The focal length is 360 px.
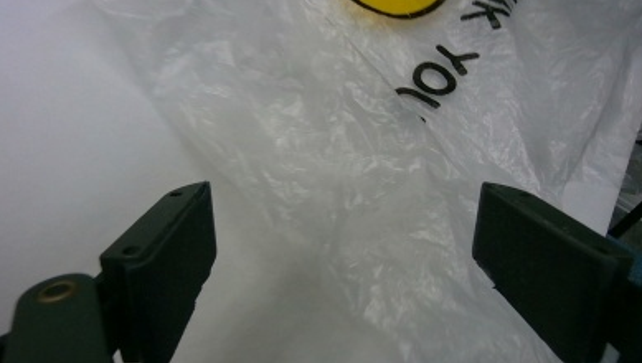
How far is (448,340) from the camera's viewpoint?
5.91 inches

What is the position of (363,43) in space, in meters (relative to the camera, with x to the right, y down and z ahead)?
(0.028, -0.090, 0.233)

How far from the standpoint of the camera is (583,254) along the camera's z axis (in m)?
0.07

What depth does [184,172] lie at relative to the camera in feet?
0.56

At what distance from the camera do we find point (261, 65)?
21.2 cm

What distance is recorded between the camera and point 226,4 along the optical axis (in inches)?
9.24

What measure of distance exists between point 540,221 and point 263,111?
150 mm

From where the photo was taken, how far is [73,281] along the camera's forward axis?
6.4 cm

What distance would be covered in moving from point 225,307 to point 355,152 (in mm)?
99

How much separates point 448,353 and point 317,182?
9.4 centimetres

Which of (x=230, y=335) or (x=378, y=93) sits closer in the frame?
(x=230, y=335)

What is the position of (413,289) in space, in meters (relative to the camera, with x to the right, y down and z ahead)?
(0.041, 0.048, 0.159)

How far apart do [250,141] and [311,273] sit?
75 millimetres

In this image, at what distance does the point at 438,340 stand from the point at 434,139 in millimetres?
106

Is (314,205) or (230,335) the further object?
(314,205)

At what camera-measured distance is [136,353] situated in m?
0.07

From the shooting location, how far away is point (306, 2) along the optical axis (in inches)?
9.59

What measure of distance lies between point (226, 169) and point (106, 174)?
0.06m

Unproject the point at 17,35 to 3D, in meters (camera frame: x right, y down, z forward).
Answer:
(-0.174, -0.083, 0.200)

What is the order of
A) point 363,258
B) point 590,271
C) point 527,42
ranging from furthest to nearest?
1. point 527,42
2. point 363,258
3. point 590,271

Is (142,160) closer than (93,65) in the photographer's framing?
Yes

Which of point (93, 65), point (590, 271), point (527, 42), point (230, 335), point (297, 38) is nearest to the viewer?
point (590, 271)

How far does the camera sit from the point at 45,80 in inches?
7.38
